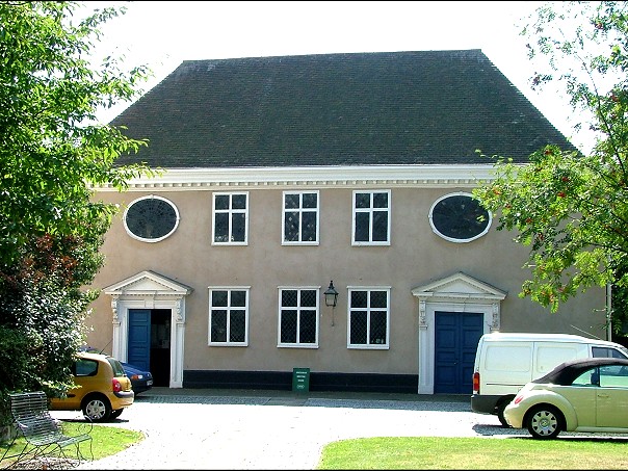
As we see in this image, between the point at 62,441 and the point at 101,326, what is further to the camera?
the point at 101,326

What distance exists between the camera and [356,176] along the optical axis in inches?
1129

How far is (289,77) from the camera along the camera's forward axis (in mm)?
33095

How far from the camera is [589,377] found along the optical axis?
18.0 metres

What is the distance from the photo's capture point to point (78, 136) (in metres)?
16.4

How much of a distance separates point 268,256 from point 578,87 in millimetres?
15606

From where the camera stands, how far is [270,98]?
1272 inches

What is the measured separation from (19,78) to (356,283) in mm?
15478

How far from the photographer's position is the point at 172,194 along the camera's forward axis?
98.1 ft

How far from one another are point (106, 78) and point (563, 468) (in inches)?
415

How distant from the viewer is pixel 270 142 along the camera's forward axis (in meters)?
30.2

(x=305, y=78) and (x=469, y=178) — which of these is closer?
(x=469, y=178)

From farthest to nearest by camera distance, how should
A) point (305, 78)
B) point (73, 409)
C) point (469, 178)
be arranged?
point (305, 78)
point (469, 178)
point (73, 409)

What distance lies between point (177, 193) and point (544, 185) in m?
17.3

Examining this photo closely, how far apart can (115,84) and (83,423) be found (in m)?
7.09

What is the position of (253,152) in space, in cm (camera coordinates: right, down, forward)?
(-196, -269, 2991)

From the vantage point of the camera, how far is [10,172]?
15290 mm

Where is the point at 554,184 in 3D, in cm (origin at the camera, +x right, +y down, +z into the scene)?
(370, -78, 1422)

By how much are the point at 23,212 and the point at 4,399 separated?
3367 millimetres

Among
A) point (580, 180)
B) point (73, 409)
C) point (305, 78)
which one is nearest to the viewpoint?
point (580, 180)

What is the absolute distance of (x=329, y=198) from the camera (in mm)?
29124

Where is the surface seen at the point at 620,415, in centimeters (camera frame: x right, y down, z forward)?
(582, 342, 1760)

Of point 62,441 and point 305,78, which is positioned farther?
point 305,78
